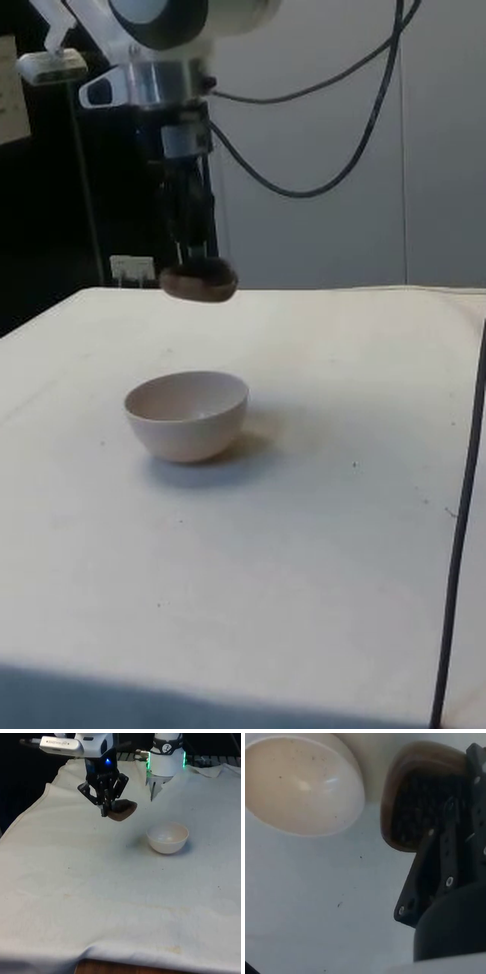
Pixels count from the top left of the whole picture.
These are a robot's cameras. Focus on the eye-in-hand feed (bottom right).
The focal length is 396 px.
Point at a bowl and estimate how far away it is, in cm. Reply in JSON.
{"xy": [297, 779], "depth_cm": 41.5}
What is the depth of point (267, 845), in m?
0.498
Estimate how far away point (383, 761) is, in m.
0.407
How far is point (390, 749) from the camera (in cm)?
39.6
